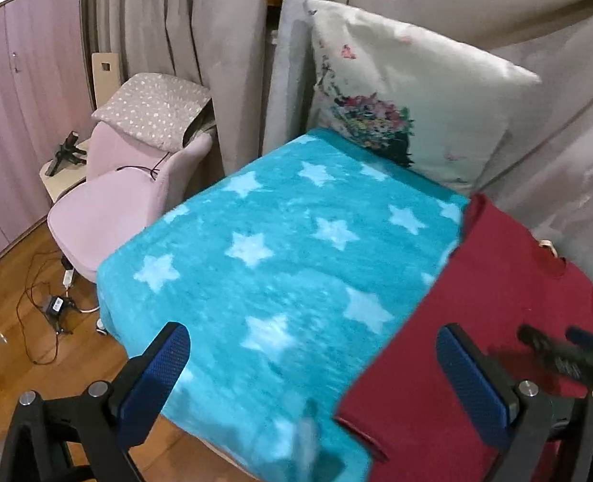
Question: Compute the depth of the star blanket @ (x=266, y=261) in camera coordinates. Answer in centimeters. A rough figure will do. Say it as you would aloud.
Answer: thirty-four centimetres

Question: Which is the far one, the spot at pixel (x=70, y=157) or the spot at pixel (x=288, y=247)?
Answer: the spot at pixel (x=70, y=157)

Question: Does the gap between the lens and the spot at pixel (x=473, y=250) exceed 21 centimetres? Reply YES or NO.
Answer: YES

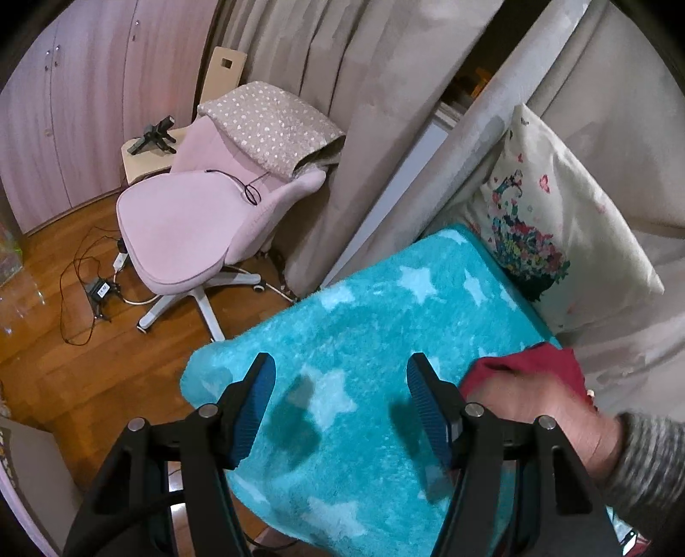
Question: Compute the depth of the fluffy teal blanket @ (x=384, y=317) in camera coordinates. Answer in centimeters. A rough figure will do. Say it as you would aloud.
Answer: twenty-six centimetres

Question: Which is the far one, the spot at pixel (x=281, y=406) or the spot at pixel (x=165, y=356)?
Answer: the spot at pixel (x=165, y=356)

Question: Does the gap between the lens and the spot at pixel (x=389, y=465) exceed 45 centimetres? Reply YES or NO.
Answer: NO

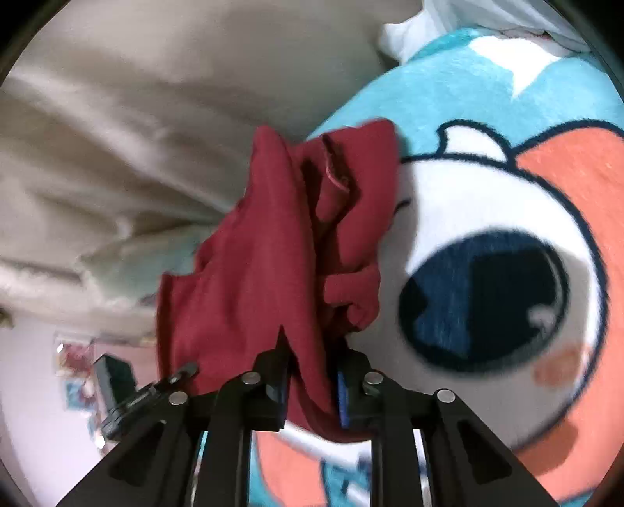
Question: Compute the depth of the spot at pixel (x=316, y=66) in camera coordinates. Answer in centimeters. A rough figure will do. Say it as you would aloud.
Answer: nineteen centimetres

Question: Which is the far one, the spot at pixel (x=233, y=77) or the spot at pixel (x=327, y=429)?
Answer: the spot at pixel (x=233, y=77)

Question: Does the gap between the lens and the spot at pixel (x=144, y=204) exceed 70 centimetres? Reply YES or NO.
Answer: NO

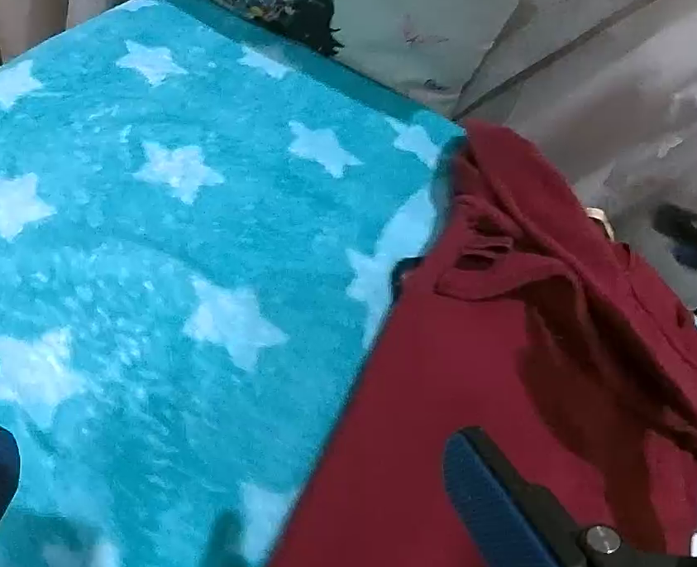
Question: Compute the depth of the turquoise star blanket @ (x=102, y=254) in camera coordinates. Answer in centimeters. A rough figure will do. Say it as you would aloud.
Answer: twenty-six centimetres

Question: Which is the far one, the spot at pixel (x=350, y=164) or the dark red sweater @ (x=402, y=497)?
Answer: the spot at pixel (x=350, y=164)

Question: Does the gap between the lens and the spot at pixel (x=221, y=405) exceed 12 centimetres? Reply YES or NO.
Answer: YES

